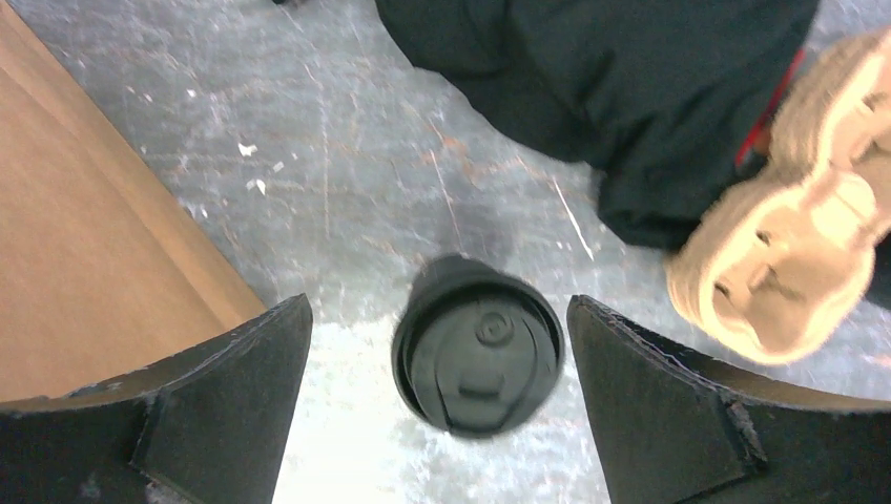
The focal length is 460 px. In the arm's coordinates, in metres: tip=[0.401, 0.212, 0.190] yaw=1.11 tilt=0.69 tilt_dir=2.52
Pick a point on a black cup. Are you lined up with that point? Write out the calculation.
Black cup: at (477, 341)
Spot straight below the gripper: (408, 226)
Error right in the image ~ 0.025 m
Error up in the image ~ -0.038 m
Image right, in the arm's axes = (cos(yaw), sin(yaw)) = (cos(1.11), sin(1.11)) = (0.445, 0.896)
Image up, in the arm's axes = (-sin(yaw), cos(yaw)) = (-0.896, 0.445)
Move = error right * image right + error up * image up = 0.025 * (0.445, 0.896) + (-0.038) * (-0.896, 0.445) = (0.045, 0.005) m
Target = tip + move = (0.401, 0.212) + (0.045, 0.005) = (0.446, 0.217) m
Length of the move = sqrt(0.045**2 + 0.005**2) = 0.045 m
Lined up (within 0.02 m)? 0.045 >= 0.02, so no
